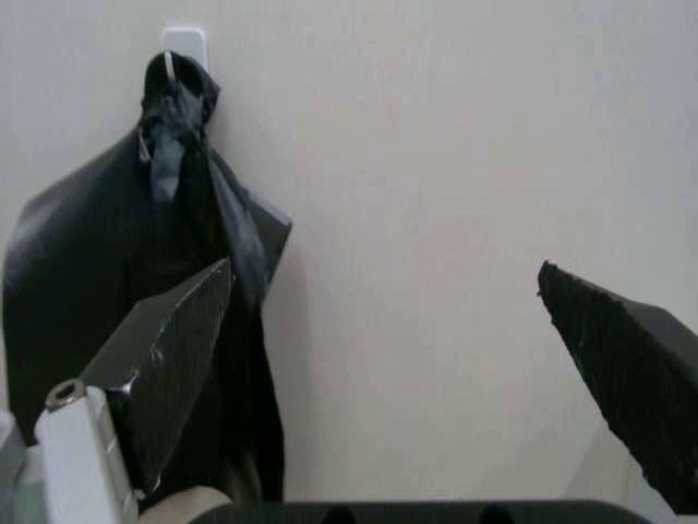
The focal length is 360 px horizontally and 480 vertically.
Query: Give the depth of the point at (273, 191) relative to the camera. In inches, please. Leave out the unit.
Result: 16.2
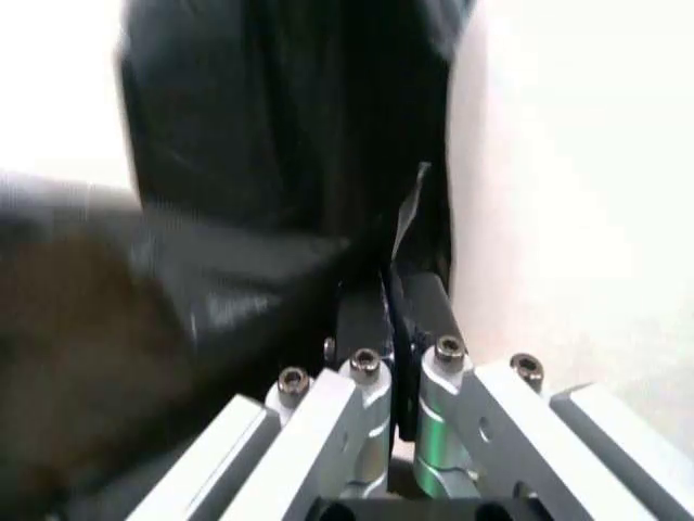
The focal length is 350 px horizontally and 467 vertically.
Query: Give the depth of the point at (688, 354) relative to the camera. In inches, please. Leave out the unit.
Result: 12.1
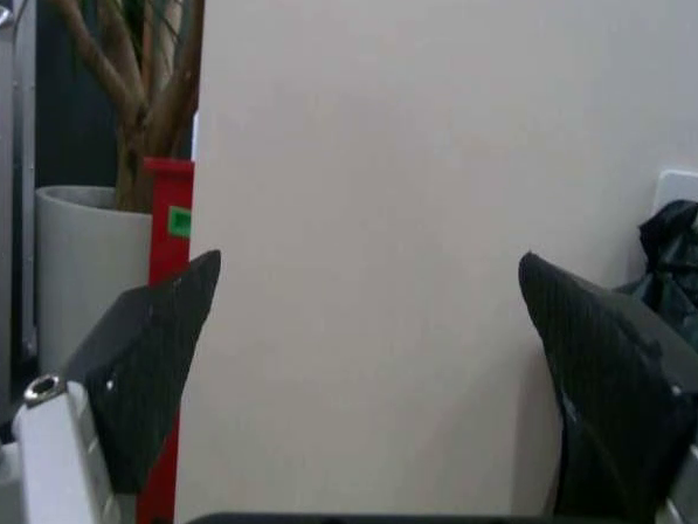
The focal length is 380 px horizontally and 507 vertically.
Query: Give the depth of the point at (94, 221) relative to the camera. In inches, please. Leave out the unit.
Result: 29.4
